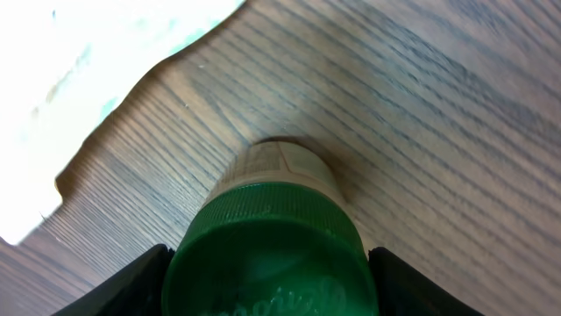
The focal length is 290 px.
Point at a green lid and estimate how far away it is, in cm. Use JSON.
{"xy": [269, 259], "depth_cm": 7.7}
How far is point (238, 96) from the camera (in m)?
0.159
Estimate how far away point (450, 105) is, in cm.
14.2
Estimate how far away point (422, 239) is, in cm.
16.1
